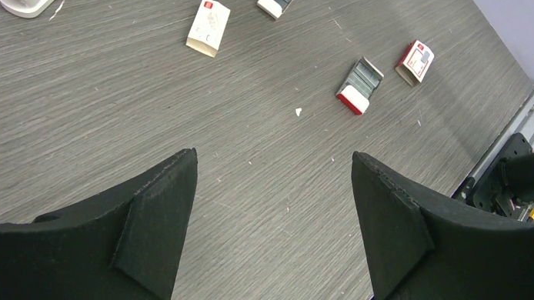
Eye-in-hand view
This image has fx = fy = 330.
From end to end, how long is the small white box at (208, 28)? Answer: My estimate is 5.7 cm.
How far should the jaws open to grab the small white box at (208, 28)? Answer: Around 3.0 cm across.
